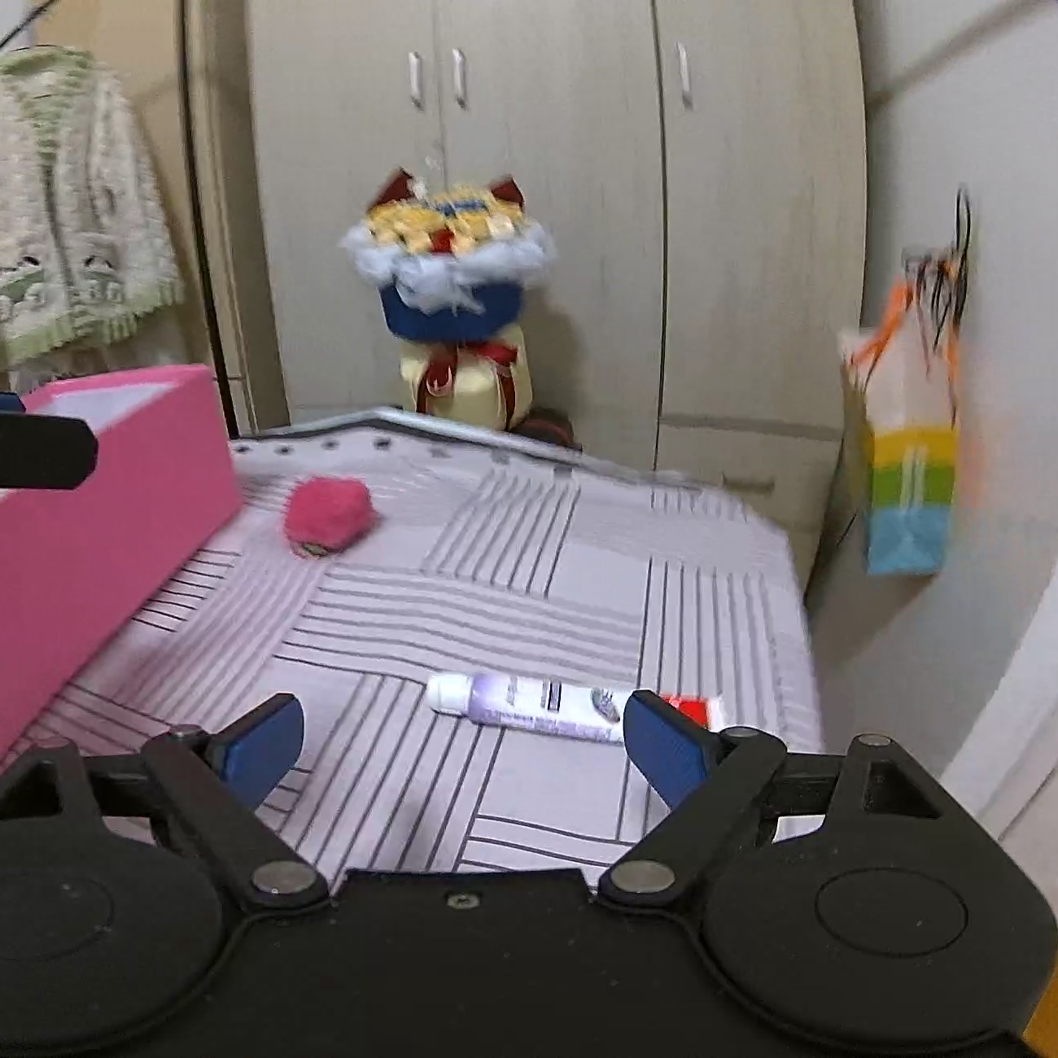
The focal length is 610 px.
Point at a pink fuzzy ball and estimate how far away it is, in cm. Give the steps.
Pixel: (327, 509)
Edge pixels: (283, 517), (378, 517)
Size in pixels = 378 - 283 = 95 px
True size ≈ 6.1 cm
Depth = focal length × true size / size in pixels = 610 × 6.1 / 95 = 39.2 cm
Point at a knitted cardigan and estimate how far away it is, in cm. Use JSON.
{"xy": [49, 204], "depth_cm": 79.5}
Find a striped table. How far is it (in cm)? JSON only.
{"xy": [504, 587], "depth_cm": 33.6}
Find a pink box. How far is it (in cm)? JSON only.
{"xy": [57, 570], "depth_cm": 26.6}
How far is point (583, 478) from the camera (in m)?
0.475
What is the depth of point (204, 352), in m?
1.254
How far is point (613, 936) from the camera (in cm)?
4.9
